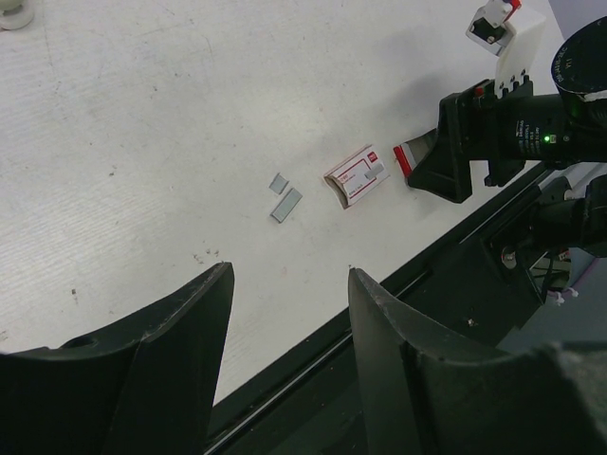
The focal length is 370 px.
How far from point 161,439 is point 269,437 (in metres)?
0.295

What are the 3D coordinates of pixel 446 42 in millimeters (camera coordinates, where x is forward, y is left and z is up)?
(479, -188, 246)

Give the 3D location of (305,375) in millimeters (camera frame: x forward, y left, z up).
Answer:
(361, -4, -140)

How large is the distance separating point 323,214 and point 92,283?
0.216m

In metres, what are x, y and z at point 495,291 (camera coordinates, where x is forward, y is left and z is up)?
(0.470, -0.246, -0.076)

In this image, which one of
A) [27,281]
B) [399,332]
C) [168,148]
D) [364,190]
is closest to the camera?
[399,332]

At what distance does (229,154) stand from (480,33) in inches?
9.36

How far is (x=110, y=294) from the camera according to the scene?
296mm

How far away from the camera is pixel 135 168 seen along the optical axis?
312mm

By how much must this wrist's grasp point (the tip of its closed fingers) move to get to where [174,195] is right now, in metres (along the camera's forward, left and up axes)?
(0.174, 0.106, 0.048)

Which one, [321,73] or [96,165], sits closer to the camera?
[96,165]

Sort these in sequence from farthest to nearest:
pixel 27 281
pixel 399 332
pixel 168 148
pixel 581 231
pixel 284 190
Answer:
pixel 581 231 > pixel 284 190 > pixel 168 148 > pixel 27 281 > pixel 399 332

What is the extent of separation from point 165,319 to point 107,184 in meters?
0.254

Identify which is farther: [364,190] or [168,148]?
[364,190]

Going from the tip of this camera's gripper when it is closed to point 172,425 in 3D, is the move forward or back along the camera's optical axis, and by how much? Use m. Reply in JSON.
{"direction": "back", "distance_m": 0.064}

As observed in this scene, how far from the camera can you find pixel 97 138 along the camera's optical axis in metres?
0.302

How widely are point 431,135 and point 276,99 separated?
0.190 metres

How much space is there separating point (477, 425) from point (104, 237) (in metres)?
0.310

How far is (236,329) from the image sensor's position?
0.335m

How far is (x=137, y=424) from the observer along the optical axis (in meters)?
0.069

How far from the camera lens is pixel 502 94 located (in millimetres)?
322

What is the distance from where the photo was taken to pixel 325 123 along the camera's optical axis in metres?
0.393

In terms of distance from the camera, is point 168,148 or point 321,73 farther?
point 321,73

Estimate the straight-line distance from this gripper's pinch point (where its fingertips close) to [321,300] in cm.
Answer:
22.9

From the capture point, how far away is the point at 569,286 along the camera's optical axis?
53.7 centimetres

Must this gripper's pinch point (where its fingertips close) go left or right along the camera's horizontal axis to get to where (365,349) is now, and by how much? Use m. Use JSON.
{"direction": "right", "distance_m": 0.023}

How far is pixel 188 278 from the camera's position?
1.055 ft
